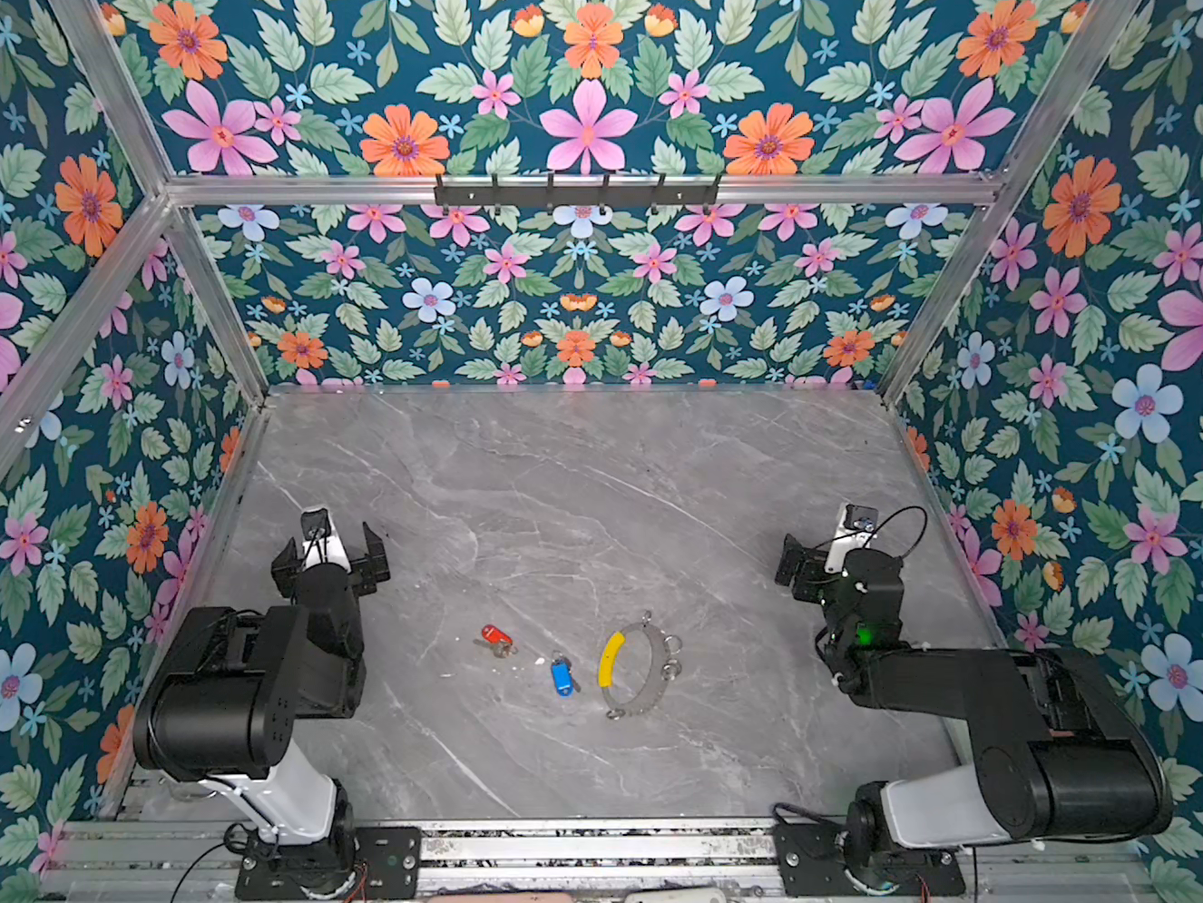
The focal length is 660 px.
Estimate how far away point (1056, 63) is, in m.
0.837
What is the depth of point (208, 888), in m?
0.736
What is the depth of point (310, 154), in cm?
92.4
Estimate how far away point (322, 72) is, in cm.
83.7
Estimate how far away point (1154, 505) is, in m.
0.746
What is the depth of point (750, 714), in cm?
86.8
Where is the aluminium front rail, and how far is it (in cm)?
(121, 865), 76.4 cm
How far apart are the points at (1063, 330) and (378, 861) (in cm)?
107.2
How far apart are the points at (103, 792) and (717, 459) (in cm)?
100.0
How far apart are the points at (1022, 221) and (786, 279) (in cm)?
32.1
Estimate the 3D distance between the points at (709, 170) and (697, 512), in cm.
51.6
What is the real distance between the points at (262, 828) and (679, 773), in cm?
48.2
